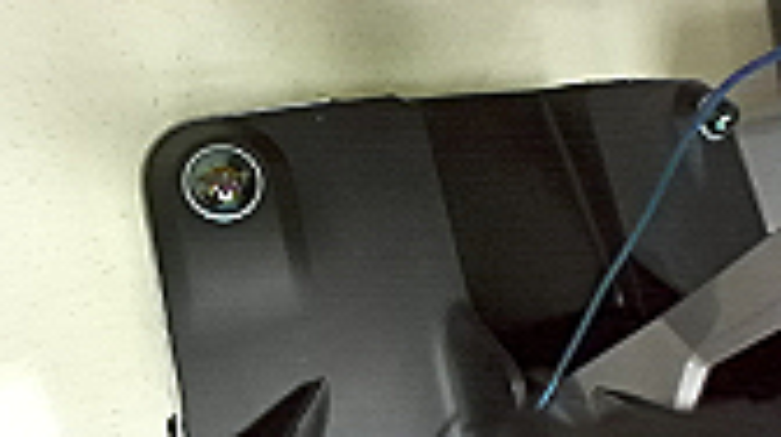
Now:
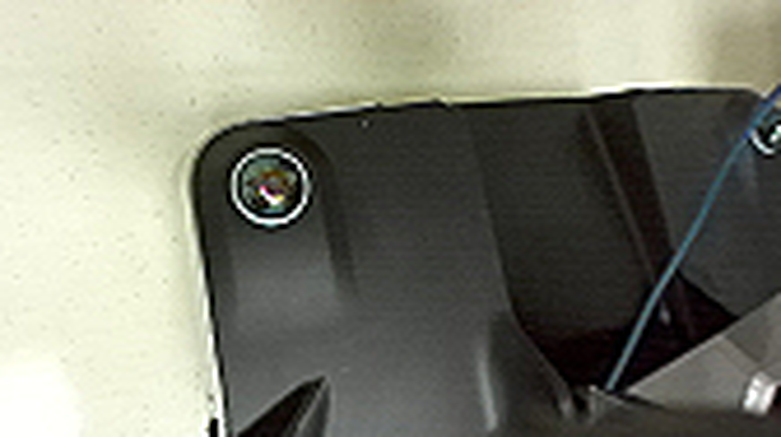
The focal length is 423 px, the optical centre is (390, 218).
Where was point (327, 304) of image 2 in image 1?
[284, 297]
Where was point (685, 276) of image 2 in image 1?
[637, 259]
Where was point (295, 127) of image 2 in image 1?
[248, 123]
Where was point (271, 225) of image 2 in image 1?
[225, 220]
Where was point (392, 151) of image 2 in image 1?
[347, 145]
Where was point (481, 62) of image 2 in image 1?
[447, 58]
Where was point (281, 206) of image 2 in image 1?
[234, 202]
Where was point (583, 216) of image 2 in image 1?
[541, 205]
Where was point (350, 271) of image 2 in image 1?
[307, 265]
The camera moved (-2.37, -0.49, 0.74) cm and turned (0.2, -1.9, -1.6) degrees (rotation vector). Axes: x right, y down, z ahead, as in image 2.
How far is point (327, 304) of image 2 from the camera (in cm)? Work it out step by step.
Match in image 1: (284, 297)
Lens distortion: small
Without the rotation = (284, 297) rotated by (-0.2, 1.9, 1.6) degrees = (297, 295)
Shift in x = 297 - 327 = -30 px
Pixels from centre = 297 - 390 = -93 px
Depth = (focal length × move right - pixels from centre × move ahead) / shift = (423 × (-2.37) - (-93) × 0.74) / (-30) = (-1002.51 - (-68.82)) / (-30) = -933.69 / (-30) = 31.1 cm
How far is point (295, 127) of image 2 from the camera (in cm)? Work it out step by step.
Match in image 1: (248, 123)
Lens distortion: small
Without the rotation = (248, 123) rotated by (-0.2, 1.9, 1.6) degrees = (266, 122)
Shift in x = 266 - 295 = -29 px
Pixels from centre = 266 - 390 = -124 px
Depth = (focal length × move right - pixels from centre × move ahead) / shift = (423 × (-2.37) - (-124) × 0.74) / (-29) = (-1002.51 - (-91.76)) / (-29) = -910.75 / (-29) = 31.4 cm
